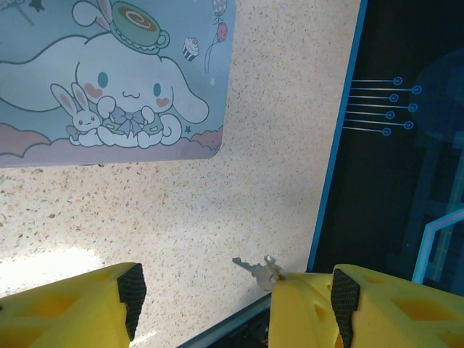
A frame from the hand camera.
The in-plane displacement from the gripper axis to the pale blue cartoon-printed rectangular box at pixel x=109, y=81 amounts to 0.070 metres to the left and 0.048 metres up.
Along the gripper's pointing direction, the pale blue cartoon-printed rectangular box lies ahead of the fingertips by 0.091 metres.
